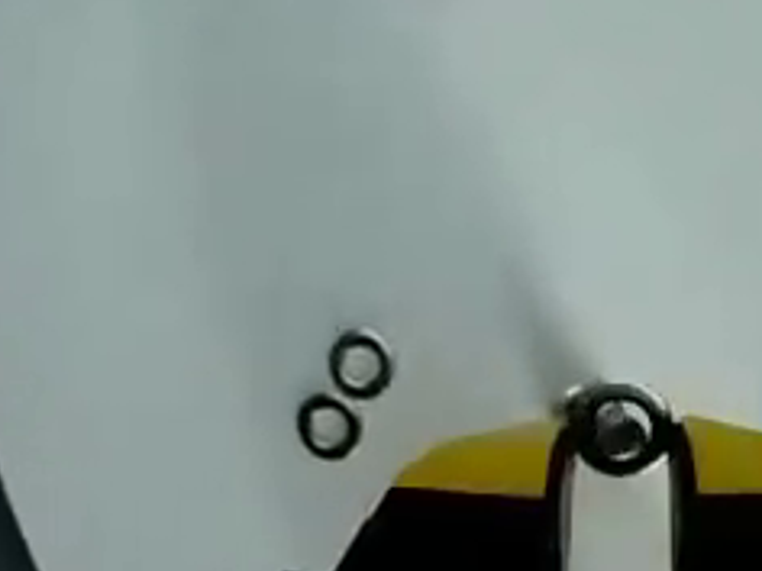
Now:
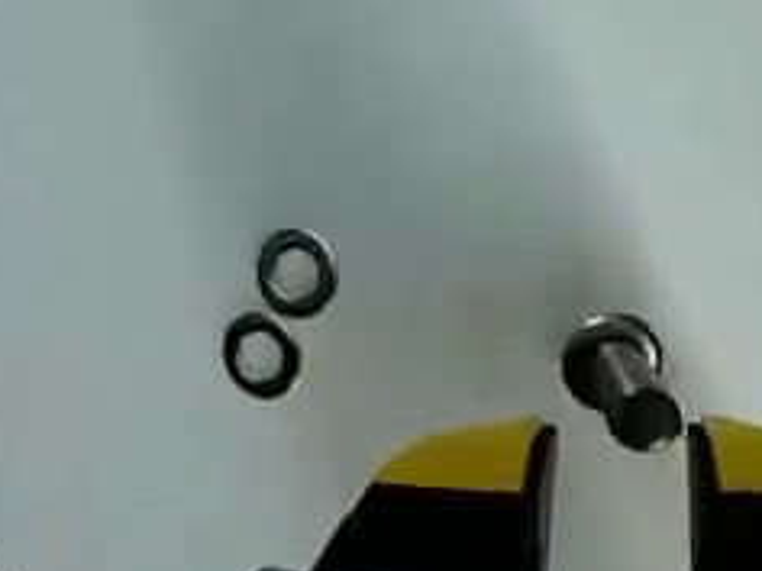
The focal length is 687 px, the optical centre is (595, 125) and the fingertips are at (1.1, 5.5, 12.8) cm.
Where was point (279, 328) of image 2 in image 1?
[345, 406]
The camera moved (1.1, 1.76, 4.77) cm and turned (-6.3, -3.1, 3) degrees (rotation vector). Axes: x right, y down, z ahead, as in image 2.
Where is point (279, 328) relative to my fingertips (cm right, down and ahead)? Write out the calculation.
Match in image 1: (345, 406)
Lens distortion: significant, but it mostly cancels in the depth
With the camera's turn undone = (345, 406) rotated by (6.3, 3.1, -3) degrees = (407, 328)
Parallax in x = 407 - 279 = 128 px
Pixels from centre = 407 - 595 = -188 px
Depth = (focal length * move right - pixels from centre * move ahead) / parallax = (687 * 1.1 - (-188) * 4.77) / 128 = (755.7 - (-896.76)) / 128 = 1652.46 / 128 = 12.9 cm
Right of the camera ≈ -6.7 cm
Down from the camera ≈ 4.3 cm
Offset = (right, down, depth) - fingertips = (-6.7, 4.3, 12.9) - (1.1, 5.5, 12.8) = (-7.8, -1.2, 0.1) cm
Is that point where the fingertips would close? no
